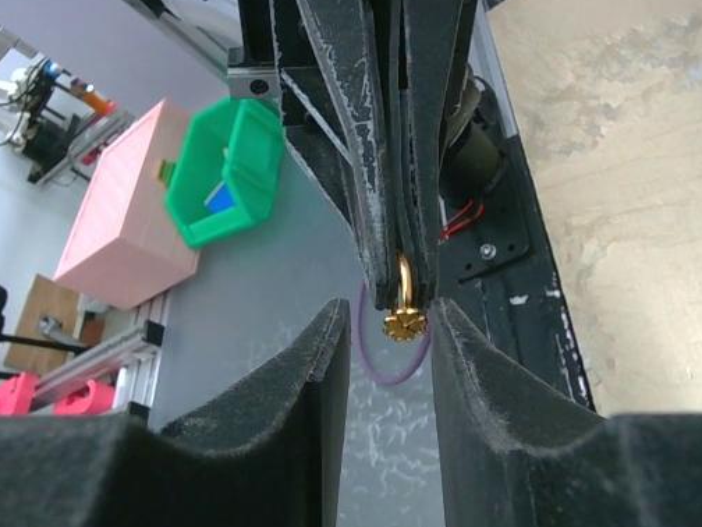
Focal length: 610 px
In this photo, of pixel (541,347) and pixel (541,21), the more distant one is pixel (541,21).
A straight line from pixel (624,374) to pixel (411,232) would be 30 cm long.
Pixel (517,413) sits 8 cm from the camera.
